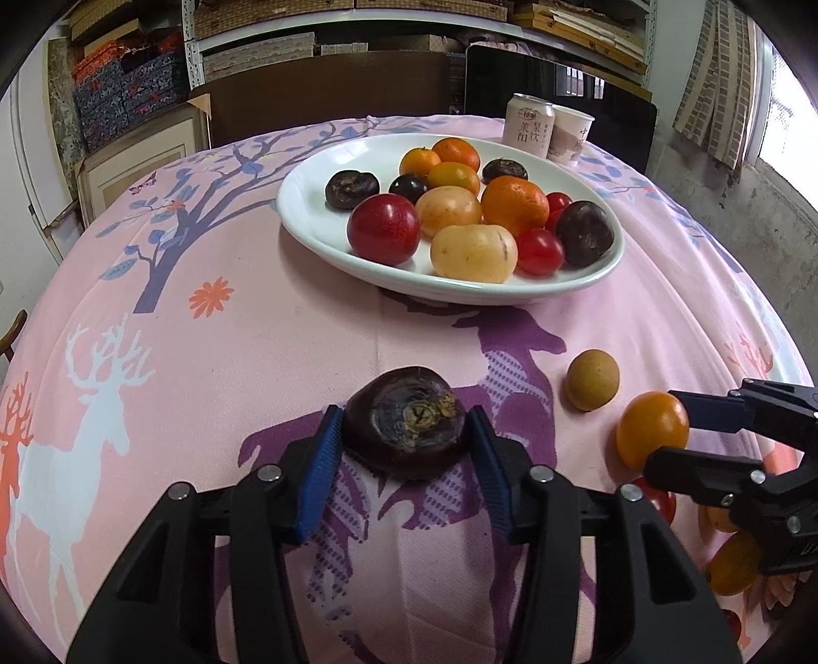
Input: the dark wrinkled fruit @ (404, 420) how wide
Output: 4.4 cm
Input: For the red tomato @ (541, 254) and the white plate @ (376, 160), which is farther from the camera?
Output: The white plate
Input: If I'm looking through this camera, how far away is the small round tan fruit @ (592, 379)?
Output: 11.9 cm
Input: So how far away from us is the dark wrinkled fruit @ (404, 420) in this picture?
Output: 10.7 cm
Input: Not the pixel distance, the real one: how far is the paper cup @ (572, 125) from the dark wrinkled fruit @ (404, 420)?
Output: 43.3 cm
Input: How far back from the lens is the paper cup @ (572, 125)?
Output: 30.6 cm
